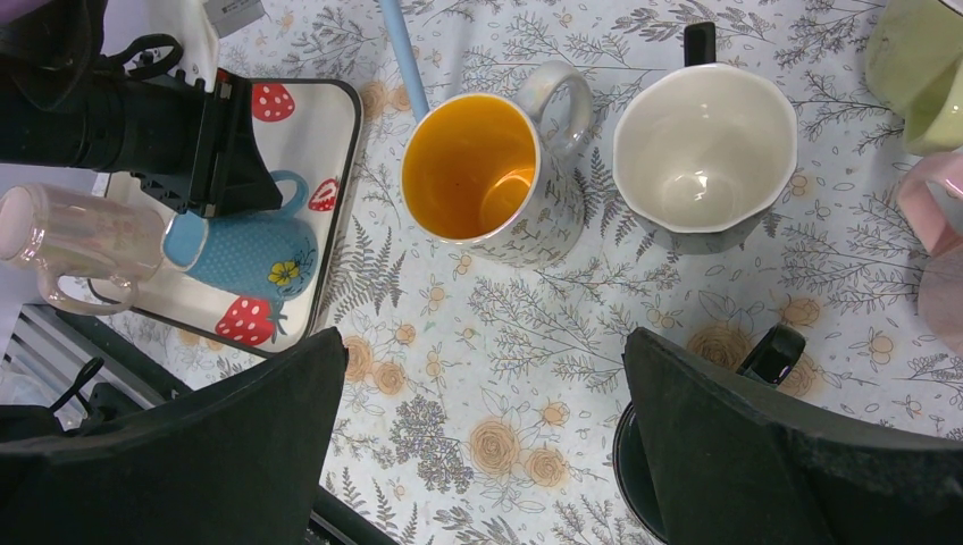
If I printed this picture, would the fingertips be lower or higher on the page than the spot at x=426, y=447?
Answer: higher
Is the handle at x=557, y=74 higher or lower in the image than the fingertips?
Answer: higher
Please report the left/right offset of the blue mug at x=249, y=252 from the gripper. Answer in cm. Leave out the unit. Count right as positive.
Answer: -18.8
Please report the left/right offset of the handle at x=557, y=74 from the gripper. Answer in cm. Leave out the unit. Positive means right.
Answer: +4.0
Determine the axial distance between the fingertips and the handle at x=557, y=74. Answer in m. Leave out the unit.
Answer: 0.182
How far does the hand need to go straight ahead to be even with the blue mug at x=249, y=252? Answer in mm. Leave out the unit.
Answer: 183
